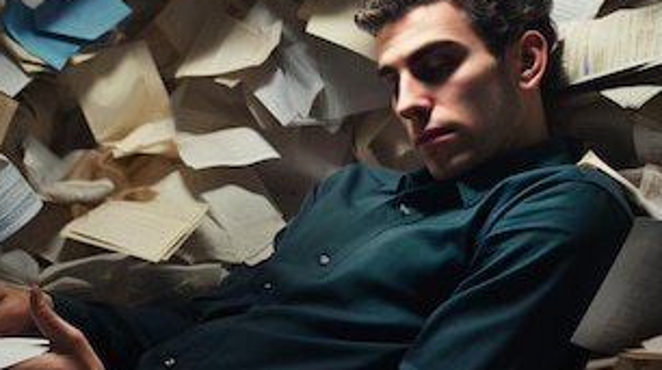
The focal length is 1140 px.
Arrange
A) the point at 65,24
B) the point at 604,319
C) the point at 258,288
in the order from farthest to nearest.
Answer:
the point at 65,24 > the point at 258,288 > the point at 604,319

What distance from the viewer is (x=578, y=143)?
4.55ft

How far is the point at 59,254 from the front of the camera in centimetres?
152

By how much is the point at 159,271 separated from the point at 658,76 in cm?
67

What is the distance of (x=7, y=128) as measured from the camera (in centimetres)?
150

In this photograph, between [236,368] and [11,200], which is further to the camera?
[11,200]

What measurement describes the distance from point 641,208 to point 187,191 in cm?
66

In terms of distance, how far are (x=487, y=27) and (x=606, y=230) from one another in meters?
0.36

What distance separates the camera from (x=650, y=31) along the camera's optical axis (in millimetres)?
1413

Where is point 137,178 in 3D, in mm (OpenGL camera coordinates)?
(-283, 9, -1649)

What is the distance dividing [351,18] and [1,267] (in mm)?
612

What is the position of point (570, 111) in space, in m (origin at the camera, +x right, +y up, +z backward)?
(0.31, 0.10, -1.48)

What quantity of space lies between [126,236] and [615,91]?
0.64 meters

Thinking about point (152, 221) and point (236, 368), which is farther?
point (152, 221)

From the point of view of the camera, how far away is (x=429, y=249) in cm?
122

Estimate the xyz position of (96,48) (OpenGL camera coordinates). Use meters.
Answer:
(-0.35, 0.20, -1.67)

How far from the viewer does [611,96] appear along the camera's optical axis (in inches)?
55.1

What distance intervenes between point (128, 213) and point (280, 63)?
34cm

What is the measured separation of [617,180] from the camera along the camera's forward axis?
1.27 metres

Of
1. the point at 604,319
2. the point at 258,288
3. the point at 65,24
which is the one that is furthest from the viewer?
the point at 65,24

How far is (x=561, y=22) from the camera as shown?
152cm

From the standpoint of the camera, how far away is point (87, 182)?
1.58m
